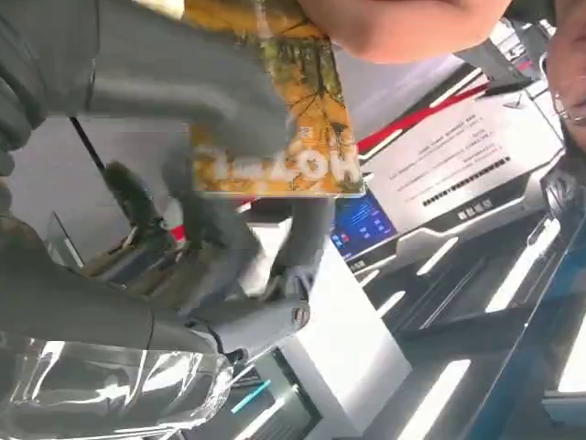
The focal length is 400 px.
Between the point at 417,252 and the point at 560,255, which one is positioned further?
the point at 417,252

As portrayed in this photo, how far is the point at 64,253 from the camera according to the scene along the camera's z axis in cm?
295.8

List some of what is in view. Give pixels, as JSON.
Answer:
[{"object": "card", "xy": [294, 110]}]

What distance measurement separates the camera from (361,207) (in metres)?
8.130

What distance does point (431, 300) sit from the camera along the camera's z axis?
5.299 metres

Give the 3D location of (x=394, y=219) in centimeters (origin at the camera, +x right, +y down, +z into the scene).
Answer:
(201.5, -1.1, 798.9)

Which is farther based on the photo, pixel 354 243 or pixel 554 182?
pixel 354 243

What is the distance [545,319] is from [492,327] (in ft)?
2.325

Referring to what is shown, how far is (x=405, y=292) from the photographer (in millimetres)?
6049

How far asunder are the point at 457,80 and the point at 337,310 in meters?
4.880

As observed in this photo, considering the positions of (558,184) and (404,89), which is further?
(404,89)

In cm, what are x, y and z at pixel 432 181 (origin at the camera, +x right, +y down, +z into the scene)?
(253.5, -71.0, 729.0)

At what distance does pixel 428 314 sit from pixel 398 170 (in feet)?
11.193

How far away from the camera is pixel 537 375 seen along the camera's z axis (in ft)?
9.376

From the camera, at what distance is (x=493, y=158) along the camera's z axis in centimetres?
658.1

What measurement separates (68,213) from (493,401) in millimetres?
2985

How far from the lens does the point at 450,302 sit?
4.977 meters

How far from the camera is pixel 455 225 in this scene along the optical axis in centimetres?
729.1
